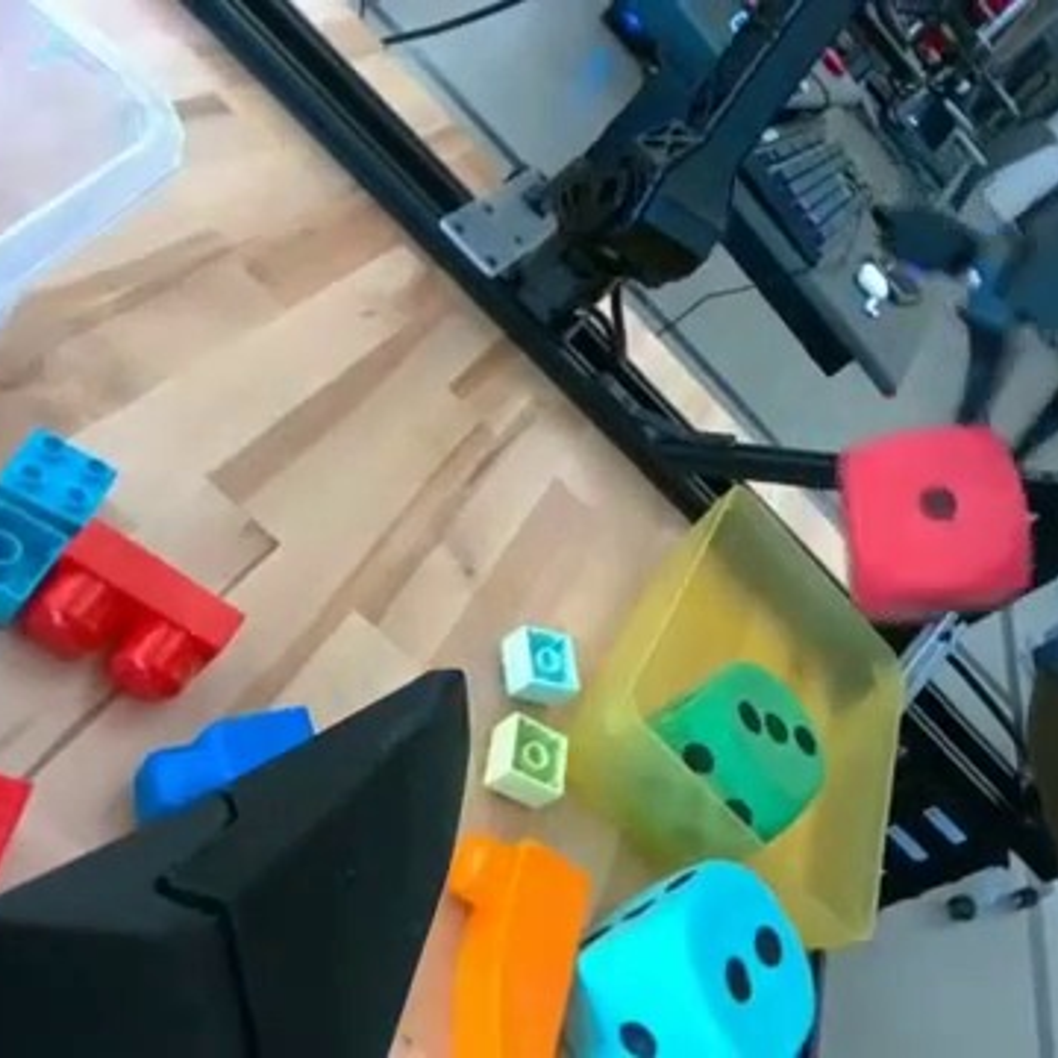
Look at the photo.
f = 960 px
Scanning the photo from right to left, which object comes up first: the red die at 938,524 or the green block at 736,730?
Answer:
the red die
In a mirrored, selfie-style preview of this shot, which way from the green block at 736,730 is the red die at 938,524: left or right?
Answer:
left
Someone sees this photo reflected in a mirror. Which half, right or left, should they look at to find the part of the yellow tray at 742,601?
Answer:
left
